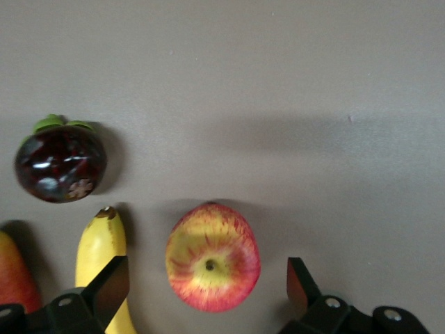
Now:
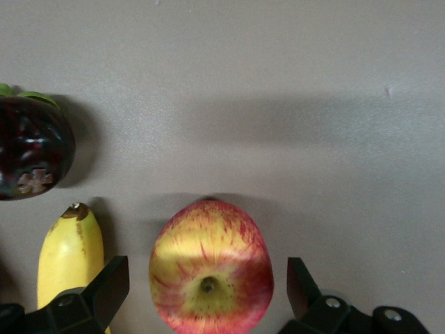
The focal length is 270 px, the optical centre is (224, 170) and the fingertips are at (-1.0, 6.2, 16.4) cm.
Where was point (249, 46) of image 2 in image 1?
[242, 85]
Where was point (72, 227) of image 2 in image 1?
[104, 224]
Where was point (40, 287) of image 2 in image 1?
[78, 271]
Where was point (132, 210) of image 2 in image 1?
[150, 212]
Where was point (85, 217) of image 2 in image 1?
[113, 217]
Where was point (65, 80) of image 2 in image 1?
[99, 110]
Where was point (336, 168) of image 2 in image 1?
[312, 178]
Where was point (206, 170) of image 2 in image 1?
[209, 180]
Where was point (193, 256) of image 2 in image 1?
[200, 243]
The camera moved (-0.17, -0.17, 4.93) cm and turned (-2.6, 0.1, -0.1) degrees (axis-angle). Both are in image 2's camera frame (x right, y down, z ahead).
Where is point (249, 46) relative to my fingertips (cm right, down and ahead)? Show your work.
In image 1: (242, 85)
Lens distortion: small
Corrected for the turn = (242, 85) rotated by (2.6, -0.1, 0.1) degrees = (242, 71)
Parallax in y = 71 - 46 = 25 px
Pixels from centre = 71 - 170 = -99 px
Depth = (focal length * move down - pixels from centre * move ahead) / parallax = (270 * (-0.17) - (-99) * 4.93) / 25 = (-45.9 - (-488.07)) / 25 = 442.17 / 25 = 17.7 cm
Right of the camera = (x - centre x) * depth / focal length = (249 - 224) * 17.7 / 270 = 1.6 cm
Down from the camera = (y - centre y) * depth / focal length = (46 - 170) * 17.7 / 270 = -8.1 cm
Offset = (right, down, depth) - fingertips = (1.6, -8.1, 17.7) - (-1.0, 6.2, 16.4) = (2.6, -14.3, 1.3) cm
Is that point where the fingertips would close? no
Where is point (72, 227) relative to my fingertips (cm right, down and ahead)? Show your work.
In image 1: (104, 224)
Lens distortion: small
Corrected for the turn = (104, 224) rotated by (2.6, -0.1, 0.1) degrees = (104, 211)
Parallax in x = 104 - 72 = 32 px
Pixels from centre = 104 - 224 = -120 px
Depth = (focal length * move right - pixels from centre * move ahead) / parallax = (270 * (-0.17) - (-120) * 4.93) / 32 = (-45.9 - (-591.6)) / 32 = 545.7 / 32 = 17.1 cm
Right of the camera = (x - centre x) * depth / focal length = (72 - 224) * 17.1 / 270 = -9.6 cm
Down from the camera = (y - centre y) * depth / focal length = (227 - 170) * 17.1 / 270 = 3.6 cm
Offset = (right, down, depth) - fingertips = (-9.6, 3.6, 17.1) - (-1.0, 6.2, 16.4) = (-8.6, -2.6, 0.7) cm
Is that point where the fingertips would close? no
